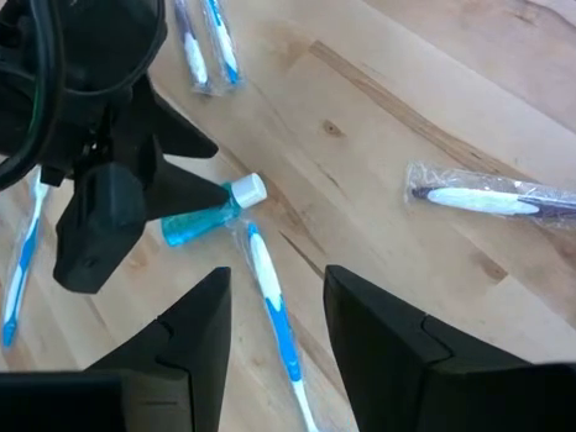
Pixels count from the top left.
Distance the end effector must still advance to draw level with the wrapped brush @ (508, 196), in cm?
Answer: 13.8 centimetres.
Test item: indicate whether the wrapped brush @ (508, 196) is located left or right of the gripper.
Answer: Right.
